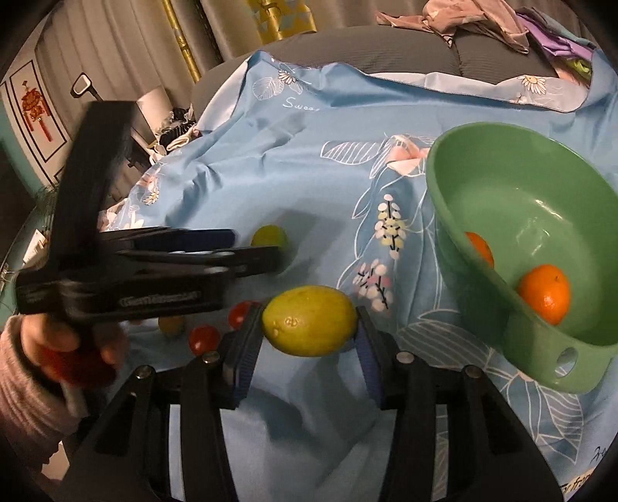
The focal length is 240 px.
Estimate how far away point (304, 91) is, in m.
0.465
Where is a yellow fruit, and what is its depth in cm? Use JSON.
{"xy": [309, 321], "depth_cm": 9.7}
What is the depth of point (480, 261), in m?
0.079
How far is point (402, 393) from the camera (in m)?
0.061
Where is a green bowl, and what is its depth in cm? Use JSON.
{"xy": [507, 184], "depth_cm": 16.5}
